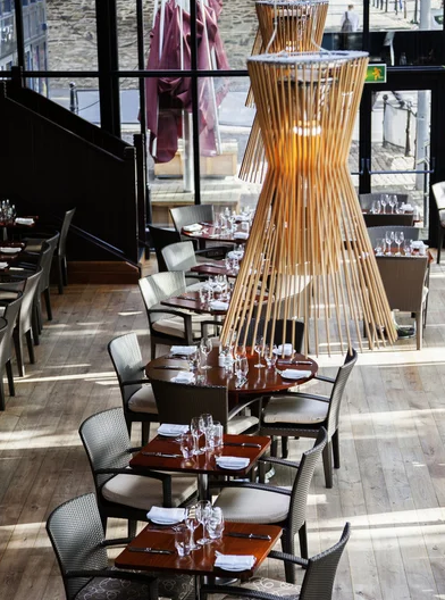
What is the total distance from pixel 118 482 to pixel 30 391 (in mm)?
3478

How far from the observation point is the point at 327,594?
5.29m

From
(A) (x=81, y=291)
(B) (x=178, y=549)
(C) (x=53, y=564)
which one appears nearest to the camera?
(B) (x=178, y=549)

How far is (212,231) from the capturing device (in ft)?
41.7

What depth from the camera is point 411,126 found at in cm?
1461

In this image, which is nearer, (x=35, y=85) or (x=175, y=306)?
(x=175, y=306)

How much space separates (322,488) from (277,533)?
2.25 meters

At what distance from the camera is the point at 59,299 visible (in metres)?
13.0

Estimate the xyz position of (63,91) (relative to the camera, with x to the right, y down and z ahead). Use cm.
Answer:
(-210, -274, 1481)

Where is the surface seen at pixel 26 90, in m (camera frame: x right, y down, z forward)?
(-2.44, -2.61, 14.07)

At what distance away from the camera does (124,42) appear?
14745mm

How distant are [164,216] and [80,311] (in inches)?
123

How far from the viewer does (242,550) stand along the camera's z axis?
5.46 m

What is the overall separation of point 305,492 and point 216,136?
30.2ft

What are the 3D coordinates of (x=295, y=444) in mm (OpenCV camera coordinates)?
(566, 1118, 8694)

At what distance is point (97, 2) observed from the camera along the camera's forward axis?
14.6 m

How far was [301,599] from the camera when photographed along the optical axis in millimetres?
5075

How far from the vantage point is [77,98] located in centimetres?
1484

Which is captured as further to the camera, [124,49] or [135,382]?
[124,49]

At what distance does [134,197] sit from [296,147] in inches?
392

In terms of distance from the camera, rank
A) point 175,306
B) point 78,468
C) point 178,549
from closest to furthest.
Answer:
point 178,549, point 78,468, point 175,306

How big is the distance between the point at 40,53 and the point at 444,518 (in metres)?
9.52

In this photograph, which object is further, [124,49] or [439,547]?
[124,49]
